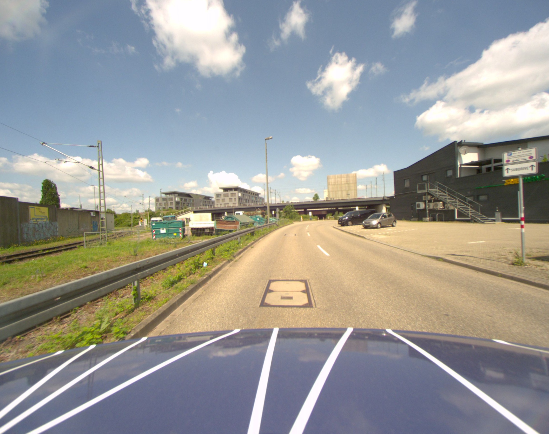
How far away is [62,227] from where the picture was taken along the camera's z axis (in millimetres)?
24657

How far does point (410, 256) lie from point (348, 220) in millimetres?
18876

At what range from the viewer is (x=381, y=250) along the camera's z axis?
10797 mm

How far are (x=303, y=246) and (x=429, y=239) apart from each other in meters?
7.70

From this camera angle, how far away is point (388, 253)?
32.1 ft

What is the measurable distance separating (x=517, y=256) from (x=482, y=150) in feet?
75.9

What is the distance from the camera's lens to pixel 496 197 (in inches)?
790

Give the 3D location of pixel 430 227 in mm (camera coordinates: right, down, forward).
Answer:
(15606, 1080, 21699)

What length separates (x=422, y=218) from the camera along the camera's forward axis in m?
27.9

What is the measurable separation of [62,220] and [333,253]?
30039 millimetres

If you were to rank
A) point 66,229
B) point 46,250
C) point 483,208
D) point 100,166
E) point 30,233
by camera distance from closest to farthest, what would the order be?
point 100,166 < point 46,250 < point 30,233 < point 483,208 < point 66,229

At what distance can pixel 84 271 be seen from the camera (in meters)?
8.26

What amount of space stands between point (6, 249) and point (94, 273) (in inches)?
632

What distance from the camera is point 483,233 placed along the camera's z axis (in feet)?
48.5

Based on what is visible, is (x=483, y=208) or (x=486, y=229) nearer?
(x=486, y=229)

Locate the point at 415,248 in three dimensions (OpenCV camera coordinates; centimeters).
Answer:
(688, 155, 1057)

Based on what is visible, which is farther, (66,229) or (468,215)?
(66,229)

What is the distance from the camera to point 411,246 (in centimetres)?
1137

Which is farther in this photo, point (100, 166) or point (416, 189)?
point (416, 189)

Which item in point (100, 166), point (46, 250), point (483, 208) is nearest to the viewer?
point (100, 166)

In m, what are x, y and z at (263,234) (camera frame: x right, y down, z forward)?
(-0.85, 1.40, 17.37)

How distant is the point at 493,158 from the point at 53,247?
144 feet

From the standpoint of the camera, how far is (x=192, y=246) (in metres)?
15.2
